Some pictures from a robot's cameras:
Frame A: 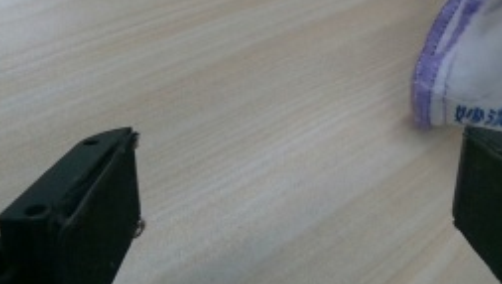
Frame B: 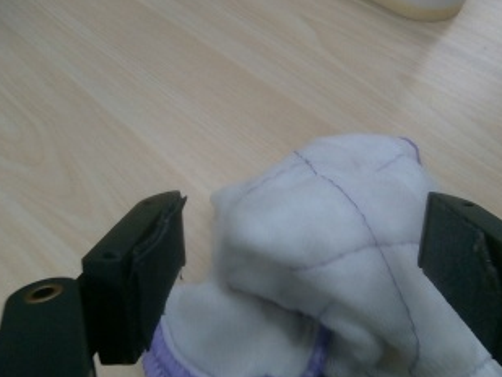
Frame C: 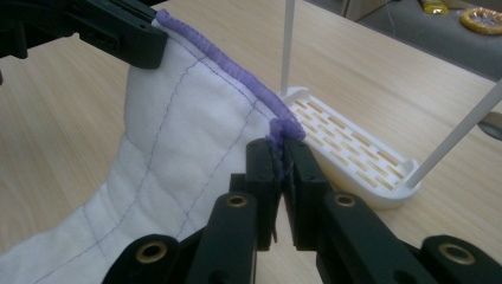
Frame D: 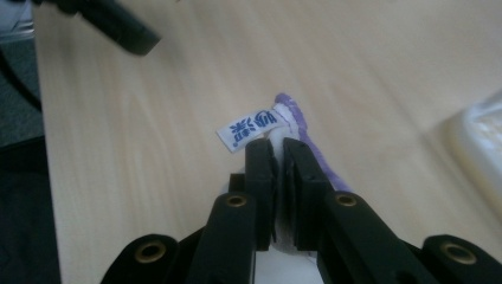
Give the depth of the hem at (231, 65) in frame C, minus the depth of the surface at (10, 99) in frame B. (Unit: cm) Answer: -10.2 centimetres.
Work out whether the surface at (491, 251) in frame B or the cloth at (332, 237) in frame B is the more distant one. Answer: The cloth at (332, 237) in frame B.
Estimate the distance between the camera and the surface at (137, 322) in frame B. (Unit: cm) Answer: 6.9 centimetres.
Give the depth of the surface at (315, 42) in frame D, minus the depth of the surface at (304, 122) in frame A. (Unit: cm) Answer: 8.6 centimetres.
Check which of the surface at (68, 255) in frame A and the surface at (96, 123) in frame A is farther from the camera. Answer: The surface at (96, 123) in frame A.
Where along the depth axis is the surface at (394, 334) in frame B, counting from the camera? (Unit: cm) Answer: 11.6 centimetres.
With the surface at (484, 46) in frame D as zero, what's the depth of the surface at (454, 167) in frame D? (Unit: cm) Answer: -6.9 centimetres.
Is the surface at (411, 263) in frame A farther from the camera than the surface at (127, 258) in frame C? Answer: Yes.
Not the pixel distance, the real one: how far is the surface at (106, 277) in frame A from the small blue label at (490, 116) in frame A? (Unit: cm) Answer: 15.1 centimetres.
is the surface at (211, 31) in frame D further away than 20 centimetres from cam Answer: Yes.
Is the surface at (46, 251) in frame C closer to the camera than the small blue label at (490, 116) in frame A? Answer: No.
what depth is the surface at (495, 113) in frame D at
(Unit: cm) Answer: 21.1 centimetres.
